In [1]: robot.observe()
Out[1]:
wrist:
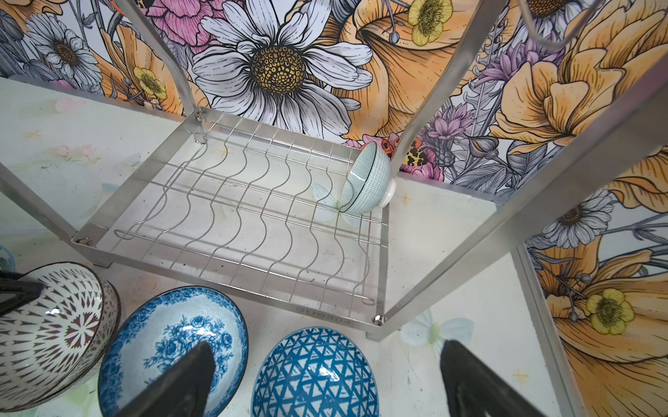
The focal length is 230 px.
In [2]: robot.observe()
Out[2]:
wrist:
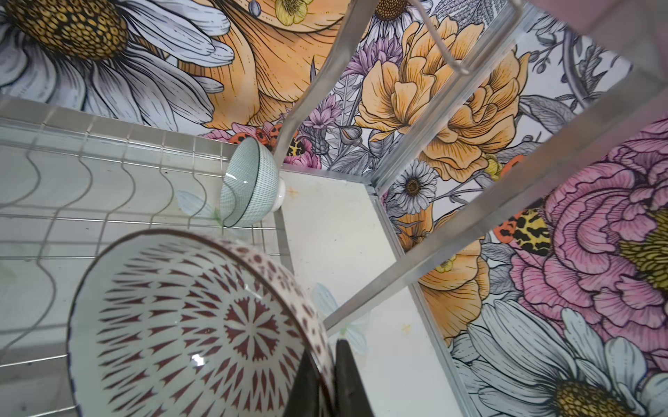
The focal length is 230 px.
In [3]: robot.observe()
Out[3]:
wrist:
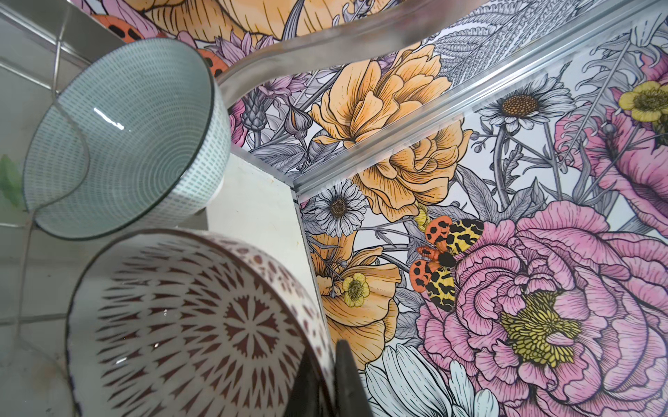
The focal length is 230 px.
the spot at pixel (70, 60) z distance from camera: 6 in
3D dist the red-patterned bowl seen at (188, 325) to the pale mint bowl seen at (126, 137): 5 in
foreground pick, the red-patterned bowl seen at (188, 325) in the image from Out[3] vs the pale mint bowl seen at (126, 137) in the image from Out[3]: the red-patterned bowl
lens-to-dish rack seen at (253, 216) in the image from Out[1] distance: 15 in
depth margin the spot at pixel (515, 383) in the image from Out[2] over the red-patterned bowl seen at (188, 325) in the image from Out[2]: 10 in
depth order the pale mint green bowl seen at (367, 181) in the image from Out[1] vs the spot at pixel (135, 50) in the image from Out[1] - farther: the spot at pixel (135, 50) in the image from Out[1]
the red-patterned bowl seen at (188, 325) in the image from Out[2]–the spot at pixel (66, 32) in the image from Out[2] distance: 15 in
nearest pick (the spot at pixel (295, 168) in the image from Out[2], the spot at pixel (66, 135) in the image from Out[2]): the spot at pixel (66, 135) in the image from Out[2]
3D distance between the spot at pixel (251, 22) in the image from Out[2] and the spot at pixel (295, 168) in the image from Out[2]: 10 in
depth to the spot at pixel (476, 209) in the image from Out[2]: 4 in
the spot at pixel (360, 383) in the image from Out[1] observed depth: 9 in
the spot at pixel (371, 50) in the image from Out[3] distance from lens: 6 in
